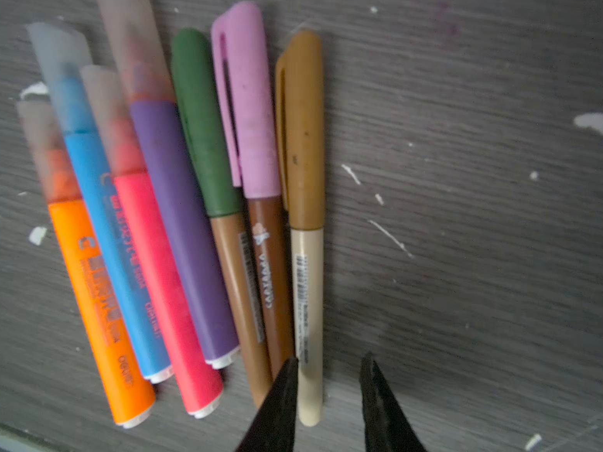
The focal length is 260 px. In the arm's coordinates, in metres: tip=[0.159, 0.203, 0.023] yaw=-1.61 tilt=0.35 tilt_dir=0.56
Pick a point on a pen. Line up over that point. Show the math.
Pen: at (308, 309)
Going straight down, the gripper lands at: (337, 341)
Error right in the picture ~ -0.010 m
Error up in the picture ~ 0.019 m
Picture right, in the arm's axes = (cos(yaw), sin(yaw)) = (cos(-1.61), sin(-1.61)) = (-0.039, -0.999)
Picture up, in the arm's axes = (-sin(yaw), cos(yaw)) = (0.999, -0.039)
Move = error right * picture right + error up * picture up = -0.010 * (-0.039, -0.999) + 0.019 * (0.999, -0.039) = (0.019, 0.009) m
Goal = tip + move = (0.159, 0.203) + (0.019, 0.009) = (0.178, 0.212) m
Length of the move = sqrt(0.019**2 + 0.009**2) = 0.021 m
Already lined up (within 0.02 m)? 0.021 >= 0.02, so no
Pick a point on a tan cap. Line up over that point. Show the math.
Tan cap: at (305, 128)
Going straight down, the gripper lands at: (337, 341)
Error right in the picture ~ -0.008 m
Error up in the picture ~ 0.080 m
Picture right, in the arm's axes = (cos(yaw), sin(yaw)) = (cos(-1.61), sin(-1.61)) = (-0.039, -0.999)
Picture up, in the arm's axes = (-sin(yaw), cos(yaw)) = (0.999, -0.039)
Move = error right * picture right + error up * picture up = -0.008 * (-0.039, -0.999) + 0.080 * (0.999, -0.039) = (0.080, 0.005) m
Goal = tip + move = (0.159, 0.203) + (0.080, 0.005) = (0.239, 0.208) m
Length of the move = sqrt(0.080**2 + 0.005**2) = 0.080 m
Already lined up (within 0.02 m)? 0.080 >= 0.02, so no
